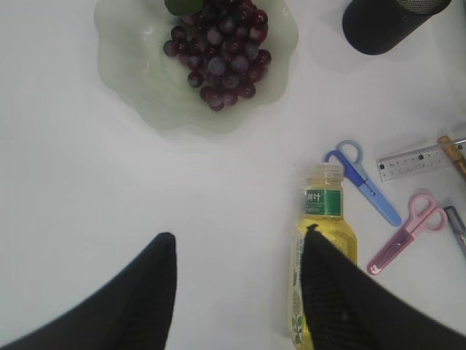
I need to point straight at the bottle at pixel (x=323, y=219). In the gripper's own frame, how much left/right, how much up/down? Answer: Go 9.5 centimeters to the right and 12.5 centimeters down.
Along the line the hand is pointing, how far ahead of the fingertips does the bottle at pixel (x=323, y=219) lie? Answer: 24.3 centimeters.
